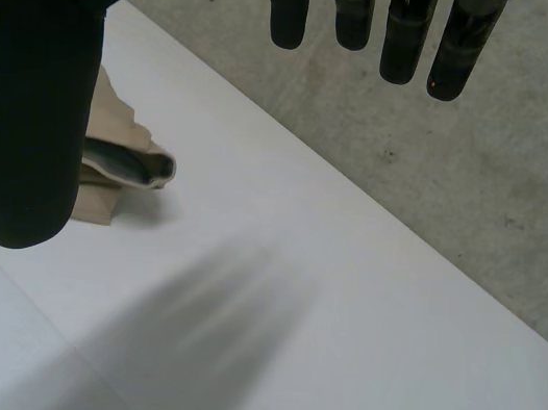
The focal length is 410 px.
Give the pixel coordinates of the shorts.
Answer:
[121,146]

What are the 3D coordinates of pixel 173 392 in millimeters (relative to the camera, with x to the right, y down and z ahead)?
(-60, 112, 245)

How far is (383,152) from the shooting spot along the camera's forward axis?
2.187 ft

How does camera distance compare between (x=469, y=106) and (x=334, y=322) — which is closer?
(x=334, y=322)

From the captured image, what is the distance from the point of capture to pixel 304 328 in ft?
1.110

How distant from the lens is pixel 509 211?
23.98 inches

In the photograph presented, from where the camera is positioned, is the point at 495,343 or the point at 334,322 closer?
the point at 334,322

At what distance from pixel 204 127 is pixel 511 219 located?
0.470m

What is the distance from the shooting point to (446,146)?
0.623 m

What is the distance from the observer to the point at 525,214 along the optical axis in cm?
60.0

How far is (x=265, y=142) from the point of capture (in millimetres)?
631

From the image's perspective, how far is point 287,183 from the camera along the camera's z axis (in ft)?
1.860

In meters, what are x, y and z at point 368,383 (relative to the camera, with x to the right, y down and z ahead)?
(0.075, 0.142, 0.328)

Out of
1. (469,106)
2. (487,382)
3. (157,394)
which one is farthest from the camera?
(469,106)

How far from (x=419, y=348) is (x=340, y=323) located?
0.099 m

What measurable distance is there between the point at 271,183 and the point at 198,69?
29.8 centimetres

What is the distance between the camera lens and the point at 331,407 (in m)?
0.290

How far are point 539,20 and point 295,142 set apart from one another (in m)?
0.378
